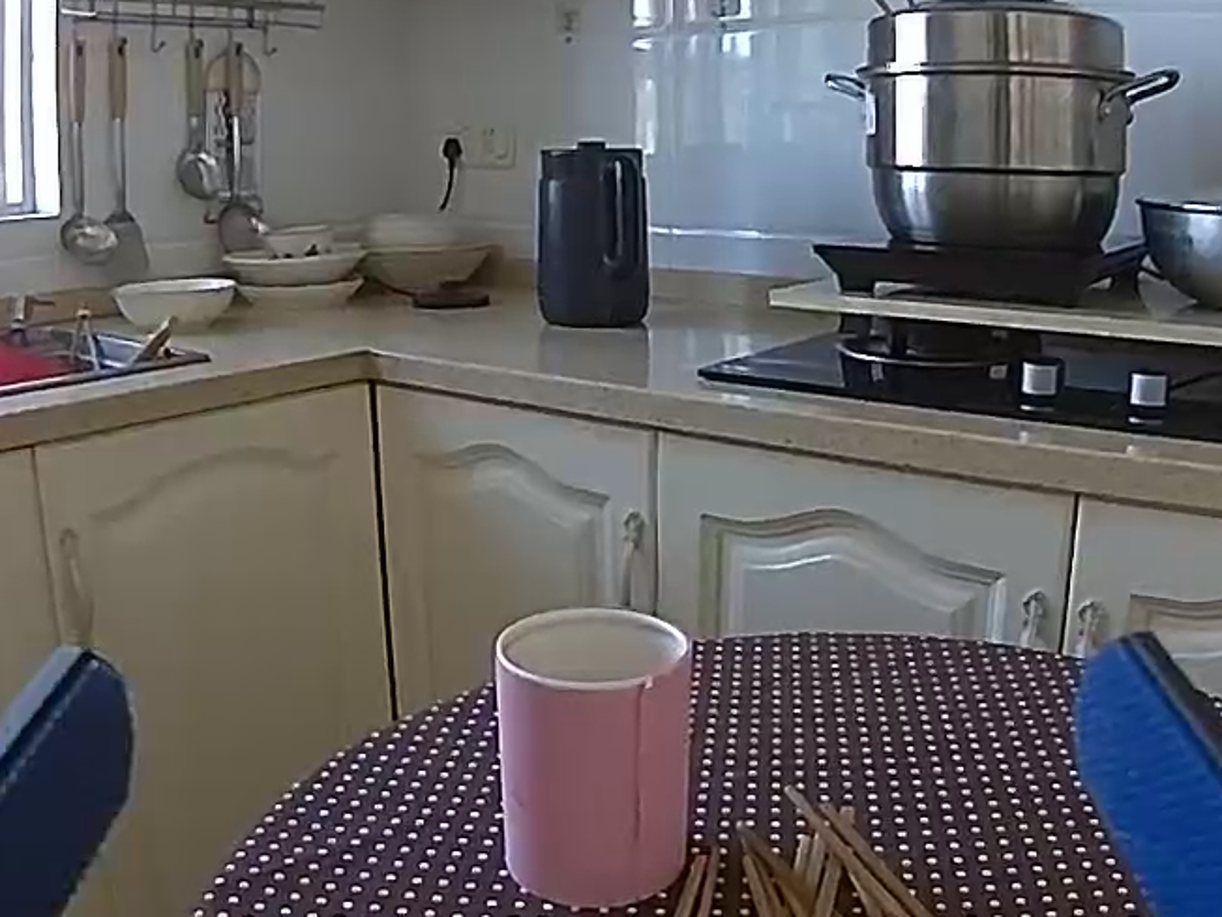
Determine whether the steel pot at [996, 124] must move left or right to become horizontally centred in the image.
[A] right
[B] left
Answer: B
The black kettle is the target. Which way does the steel pot at [996, 124] have to move in the image to reach it, right or left?
[A] right
[B] left
Answer: B
Toward the steel pot at [996, 124]: must the pink cup shift left or right in the frame?
[A] left
[B] right
Answer: B
